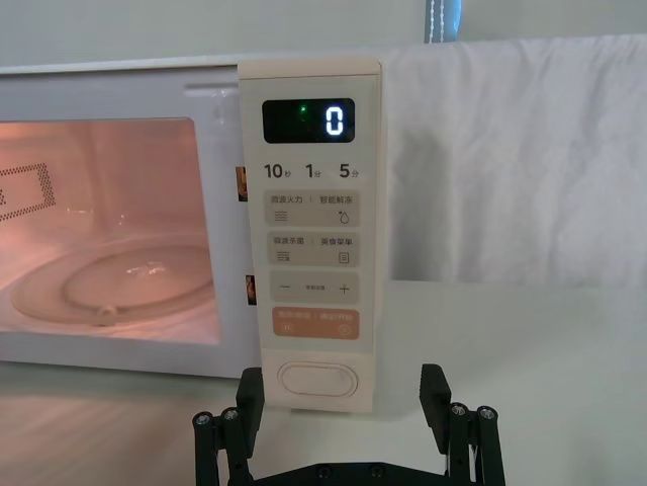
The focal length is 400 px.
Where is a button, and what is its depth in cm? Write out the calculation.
Location: (301, 379)
Edge pixels: (278, 377), (357, 380)
Apparent span = √((357 − 278)² + (380 − 377)²) = 79 px
Physical span ≈ 5.7 cm
Distance from the camera = focal length × physical span / apparent span = 400 × 5.7 / 79 = 28.9 cm
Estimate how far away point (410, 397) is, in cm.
32.6
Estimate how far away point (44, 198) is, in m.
0.50
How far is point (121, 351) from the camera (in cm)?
32.5
